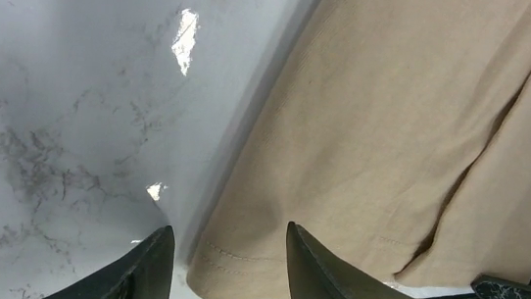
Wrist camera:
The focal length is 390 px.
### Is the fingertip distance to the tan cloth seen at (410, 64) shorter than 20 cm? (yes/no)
yes

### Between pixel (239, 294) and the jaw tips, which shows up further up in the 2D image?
the jaw tips

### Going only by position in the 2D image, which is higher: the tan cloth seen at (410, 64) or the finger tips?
the tan cloth seen at (410, 64)

